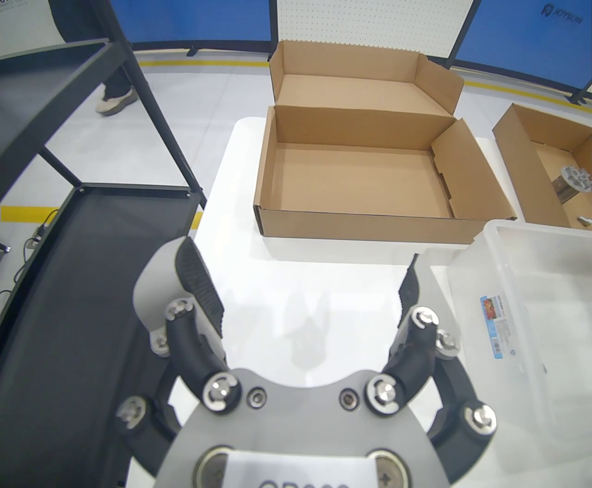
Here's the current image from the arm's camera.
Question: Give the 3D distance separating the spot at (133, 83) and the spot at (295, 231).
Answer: about 35.8cm

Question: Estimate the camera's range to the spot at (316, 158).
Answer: about 38.0cm

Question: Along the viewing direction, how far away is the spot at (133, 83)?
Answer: about 33.4cm

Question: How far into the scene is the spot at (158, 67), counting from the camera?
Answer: about 163.9cm

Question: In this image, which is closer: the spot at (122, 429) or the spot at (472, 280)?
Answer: the spot at (122, 429)

